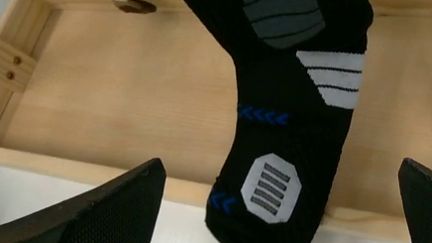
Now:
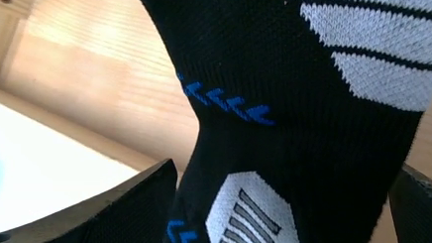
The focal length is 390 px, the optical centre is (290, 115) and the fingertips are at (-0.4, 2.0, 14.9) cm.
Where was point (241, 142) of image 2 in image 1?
[267, 137]
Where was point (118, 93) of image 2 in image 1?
[123, 142]
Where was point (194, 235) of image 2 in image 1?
[233, 199]
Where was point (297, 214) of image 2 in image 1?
[299, 168]
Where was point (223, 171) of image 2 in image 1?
[253, 156]
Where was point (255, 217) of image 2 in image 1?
[274, 177]
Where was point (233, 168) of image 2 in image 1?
[259, 153]
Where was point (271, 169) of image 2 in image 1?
[284, 148]
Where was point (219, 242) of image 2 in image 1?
[250, 198]
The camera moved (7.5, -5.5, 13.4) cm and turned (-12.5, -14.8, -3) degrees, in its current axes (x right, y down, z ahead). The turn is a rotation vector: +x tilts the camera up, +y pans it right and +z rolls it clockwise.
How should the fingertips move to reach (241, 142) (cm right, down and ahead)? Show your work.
Same point in image 1: (267, 137)
Lens distortion: small
Without the rotation = (267, 137) rotated by (12.5, 14.8, 3) degrees = (371, 52)
Shift in x = 371 - 241 = 130 px
Pixels from centre = 371 - 290 = 81 px
Depth = (focal length * move right - pixels from centre * move ahead) / shift = (390 * 7.5 - 81 * 13.4) / 130 = (2925 - 1085.4) / 130 = 1839.6 / 130 = 14.2 cm
Right of the camera = (x - centre x) * depth / focal length = (241 - 290) * 14.2 / 390 = -1.8 cm
Down from the camera = (y - centre y) * depth / focal length = (142 - 115) * 14.2 / 390 = 1.0 cm
Offset = (right, down, depth) - fingertips = (-1.8, 1.0, 14.2) - (-0.4, 2.0, 14.9) = (-1.4, -1.0, -0.7) cm
If I closed now, would that point be between the fingertips? maybe
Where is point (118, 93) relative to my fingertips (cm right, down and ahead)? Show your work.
Same point in image 1: (123, 142)
Lens distortion: small
Without the rotation = (123, 142) rotated by (12.5, 14.8, 3) degrees = (233, 51)
Shift in x = 233 - 118 = 115 px
Pixels from centre = 233 - 290 = -57 px
Depth = (focal length * move right - pixels from centre * move ahead) / shift = (390 * 7.5 - (-57) * 13.4) / 115 = (2925 - (-763.8)) / 115 = 3688.8 / 115 = 32.1 cm
Right of the camera = (x - centre x) * depth / focal length = (118 - 290) * 32.1 / 390 = -14.2 cm
Down from the camera = (y - centre y) * depth / focal length = (93 - 115) * 32.1 / 390 = -1.8 cm
Offset = (right, down, depth) - fingertips = (-14.2, -1.8, 32.1) - (-0.4, 2.0, 14.9) = (-13.8, -3.8, 17.2) cm
If I closed now, would that point be between the fingertips? no
